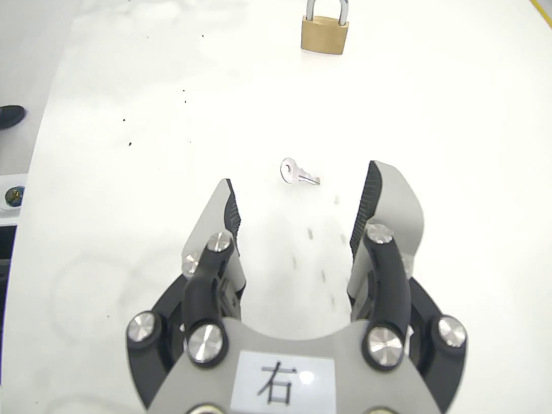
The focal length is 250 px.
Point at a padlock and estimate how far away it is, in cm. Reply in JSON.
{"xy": [323, 34], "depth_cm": 23.7}
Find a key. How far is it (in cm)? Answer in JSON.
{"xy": [291, 173], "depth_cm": 19.7}
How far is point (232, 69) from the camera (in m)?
0.247
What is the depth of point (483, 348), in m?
0.152
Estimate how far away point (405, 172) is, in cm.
19.9
